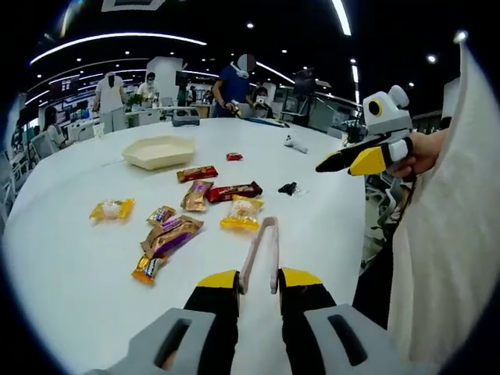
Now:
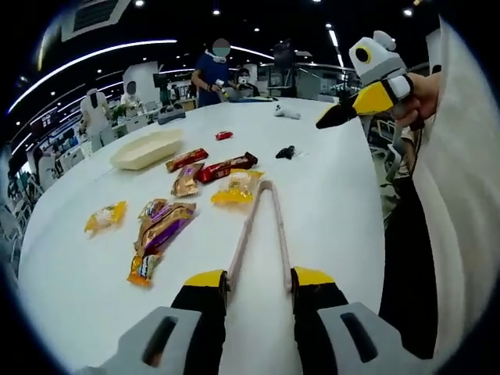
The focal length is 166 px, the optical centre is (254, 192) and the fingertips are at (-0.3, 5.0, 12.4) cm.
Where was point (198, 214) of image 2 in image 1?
[203, 230]
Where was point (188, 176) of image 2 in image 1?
[199, 193]
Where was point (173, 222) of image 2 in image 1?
[182, 234]
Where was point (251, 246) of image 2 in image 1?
[253, 270]
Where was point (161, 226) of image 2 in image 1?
[171, 235]
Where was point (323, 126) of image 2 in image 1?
[322, 170]
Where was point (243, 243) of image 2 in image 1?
[250, 260]
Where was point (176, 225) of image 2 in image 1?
[183, 237]
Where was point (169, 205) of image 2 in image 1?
[178, 217]
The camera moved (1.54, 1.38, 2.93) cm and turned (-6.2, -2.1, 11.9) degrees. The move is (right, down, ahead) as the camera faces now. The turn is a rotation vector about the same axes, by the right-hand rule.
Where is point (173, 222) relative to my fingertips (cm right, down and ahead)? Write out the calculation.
In image 1: (182, 234)
Lens distortion: too large to triangulate
Depth by eye ≈ 15.3 cm
Right of the camera ≈ -8.3 cm
Down from the camera ≈ 3.0 cm
Offset = (right, down, depth) - fingertips = (-8.3, 3.0, 15.3) - (-0.3, 5.0, 12.4) = (-8.0, -2.0, 2.9) cm
If I closed now, would that point be between the fingertips? no
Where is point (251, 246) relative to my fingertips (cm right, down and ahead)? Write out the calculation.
In image 1: (253, 270)
Lens distortion: too large to triangulate
Depth by eye ≈ 14.5 cm
Right of the camera ≈ -0.3 cm
Down from the camera ≈ 4.9 cm
Offset = (right, down, depth) - fingertips = (-0.3, 4.9, 14.5) - (-0.3, 5.0, 12.4) = (0.0, -0.1, 2.1) cm
If I closed now, would that point be between the fingertips? no
